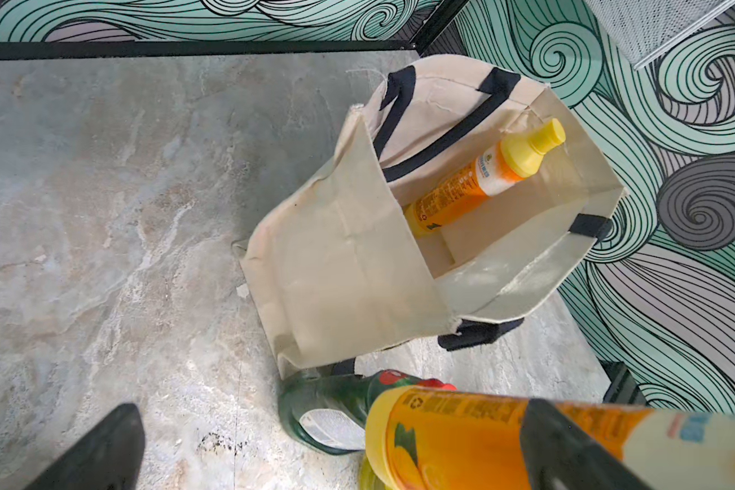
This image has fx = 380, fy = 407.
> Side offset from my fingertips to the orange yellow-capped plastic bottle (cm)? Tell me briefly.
18.7 centimeters to the right.
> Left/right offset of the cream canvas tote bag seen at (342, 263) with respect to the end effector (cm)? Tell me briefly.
Around 0.8 centimeters to the right.
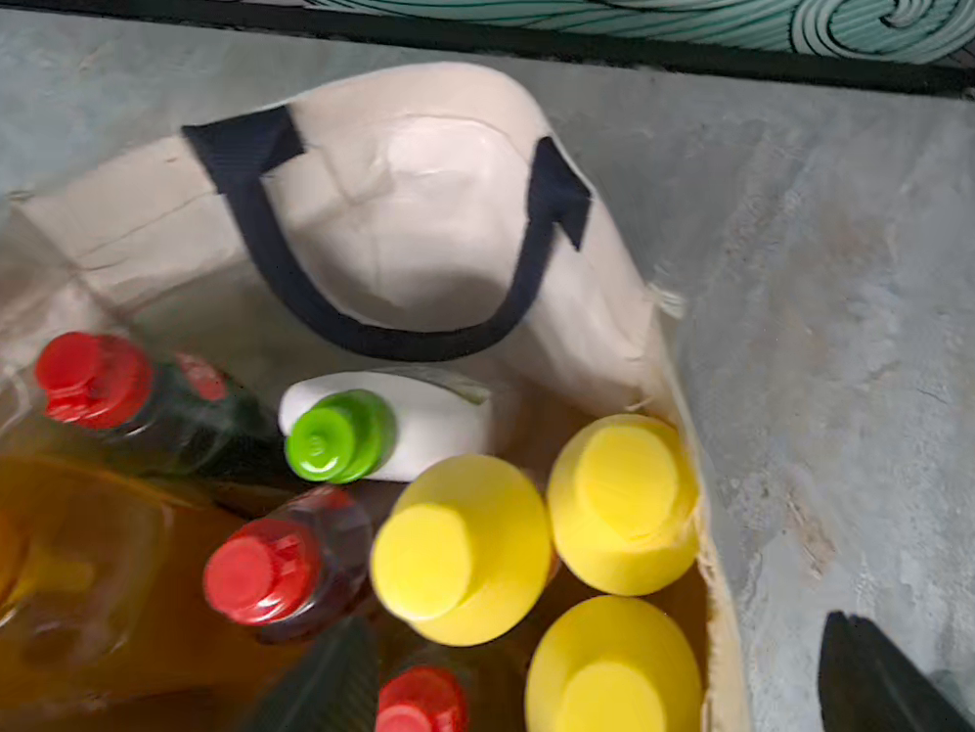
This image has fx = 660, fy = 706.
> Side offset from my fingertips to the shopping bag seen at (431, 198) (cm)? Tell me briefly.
7.6 centimeters to the left.
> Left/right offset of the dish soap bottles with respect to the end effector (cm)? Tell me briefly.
Around 3.3 centimeters to the left.
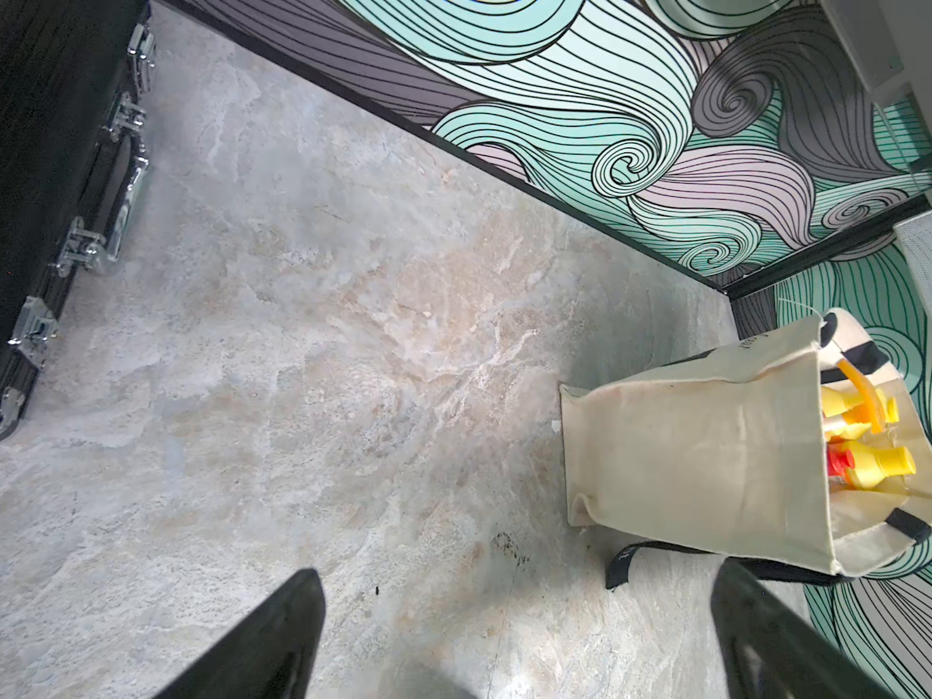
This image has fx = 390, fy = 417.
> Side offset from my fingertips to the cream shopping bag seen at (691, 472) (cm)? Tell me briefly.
14.7 centimeters to the right.
